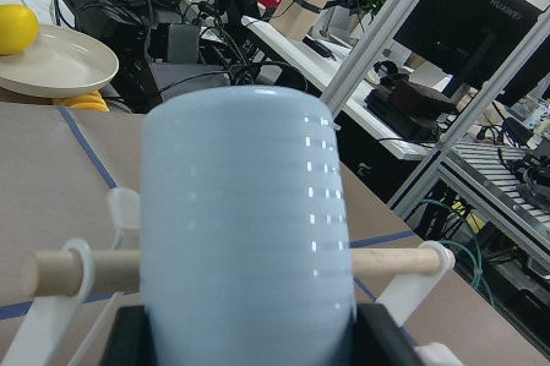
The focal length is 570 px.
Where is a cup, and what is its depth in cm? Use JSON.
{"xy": [249, 288], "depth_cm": 12.8}
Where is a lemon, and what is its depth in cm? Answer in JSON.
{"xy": [6, 28], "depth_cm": 73.6}
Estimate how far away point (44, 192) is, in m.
0.481
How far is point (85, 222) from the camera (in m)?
0.475
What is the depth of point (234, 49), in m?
1.006
